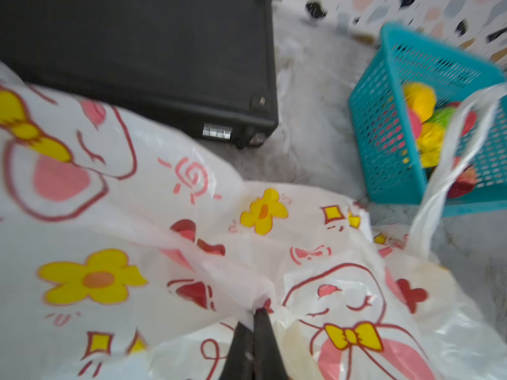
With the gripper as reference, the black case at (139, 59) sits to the left.
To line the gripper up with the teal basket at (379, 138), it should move 18.2 centimeters to the right and 1.8 centimeters up.
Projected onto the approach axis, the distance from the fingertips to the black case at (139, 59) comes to 17.2 centimeters.
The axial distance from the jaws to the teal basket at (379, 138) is 25.3 centimeters.
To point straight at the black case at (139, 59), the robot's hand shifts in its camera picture up.
